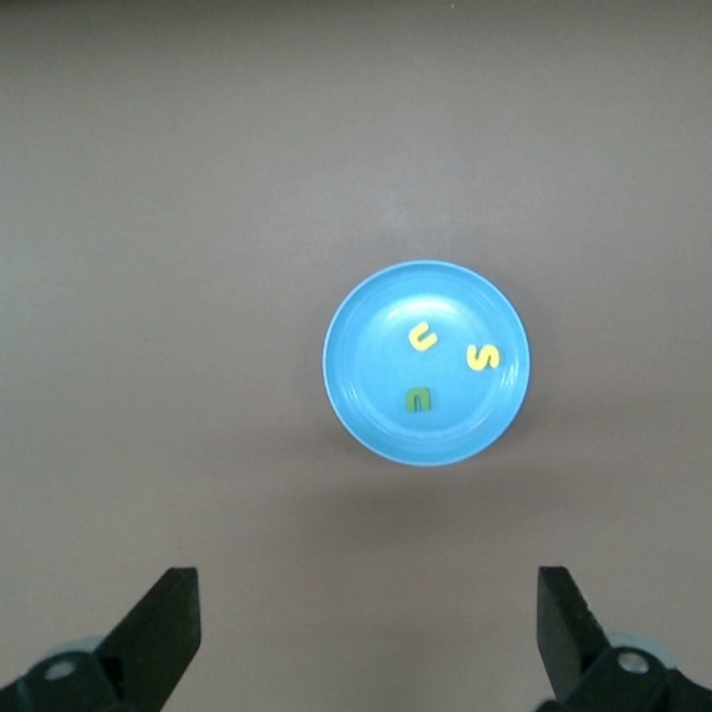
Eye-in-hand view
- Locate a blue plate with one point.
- (374, 370)
